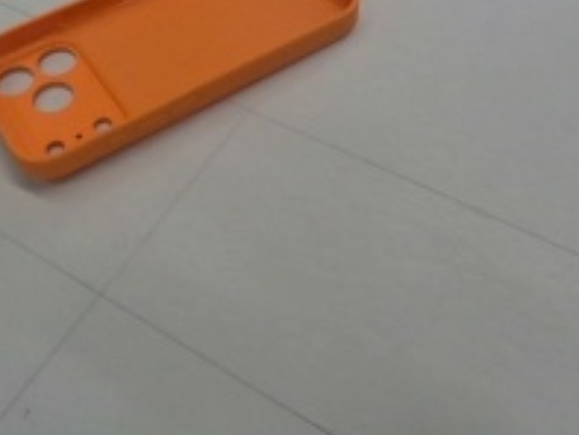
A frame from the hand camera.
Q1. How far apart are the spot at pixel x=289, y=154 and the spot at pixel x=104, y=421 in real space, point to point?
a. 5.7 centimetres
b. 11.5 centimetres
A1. b. 11.5 centimetres

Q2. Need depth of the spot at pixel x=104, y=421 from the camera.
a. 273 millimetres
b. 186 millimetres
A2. b. 186 millimetres

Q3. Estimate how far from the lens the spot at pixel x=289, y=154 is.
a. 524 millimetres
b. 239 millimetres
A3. b. 239 millimetres

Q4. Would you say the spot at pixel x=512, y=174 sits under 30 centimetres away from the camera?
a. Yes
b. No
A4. a. Yes

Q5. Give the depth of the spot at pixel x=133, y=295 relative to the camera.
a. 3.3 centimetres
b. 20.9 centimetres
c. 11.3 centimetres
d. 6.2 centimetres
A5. b. 20.9 centimetres

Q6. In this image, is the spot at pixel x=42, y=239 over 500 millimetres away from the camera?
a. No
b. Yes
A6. a. No

